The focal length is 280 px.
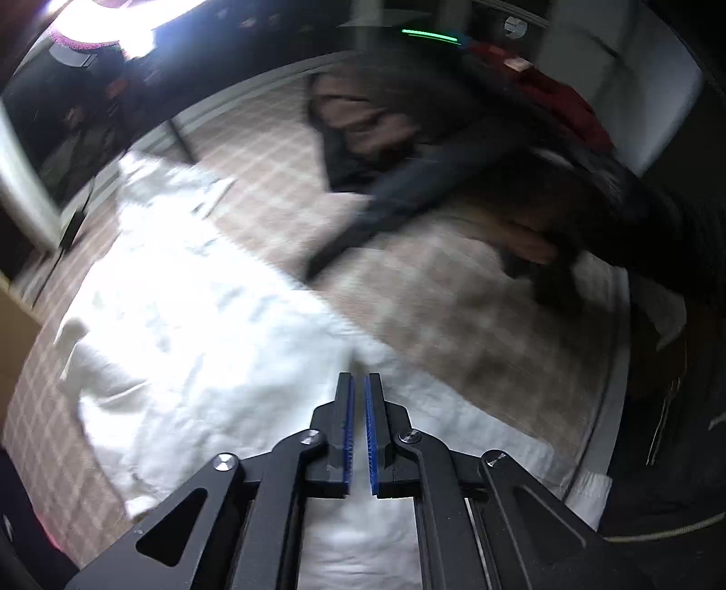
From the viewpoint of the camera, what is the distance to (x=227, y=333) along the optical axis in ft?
0.67

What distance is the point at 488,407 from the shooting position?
0.20 meters

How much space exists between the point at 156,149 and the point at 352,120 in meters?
0.33

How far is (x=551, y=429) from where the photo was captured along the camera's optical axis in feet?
0.64

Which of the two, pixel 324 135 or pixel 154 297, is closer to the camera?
pixel 154 297

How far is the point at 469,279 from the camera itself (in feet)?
0.83

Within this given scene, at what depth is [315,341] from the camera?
198 mm

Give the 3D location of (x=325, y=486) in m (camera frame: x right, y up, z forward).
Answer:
(-0.010, -0.052, 0.067)

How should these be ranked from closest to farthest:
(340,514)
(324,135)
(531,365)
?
1. (340,514)
2. (531,365)
3. (324,135)

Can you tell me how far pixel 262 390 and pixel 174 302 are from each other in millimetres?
121

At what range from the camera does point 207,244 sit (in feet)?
0.79

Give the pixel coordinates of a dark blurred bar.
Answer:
(399, 204)

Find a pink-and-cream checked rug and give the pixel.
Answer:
[454, 327]

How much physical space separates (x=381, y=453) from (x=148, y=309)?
245mm

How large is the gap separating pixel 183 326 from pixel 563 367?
0.36 meters

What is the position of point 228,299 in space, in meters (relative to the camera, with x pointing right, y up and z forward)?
(-0.112, 0.004, 0.218)

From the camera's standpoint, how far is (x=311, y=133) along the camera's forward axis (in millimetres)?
335

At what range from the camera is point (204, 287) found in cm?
22.0

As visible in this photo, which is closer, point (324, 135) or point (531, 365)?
point (531, 365)
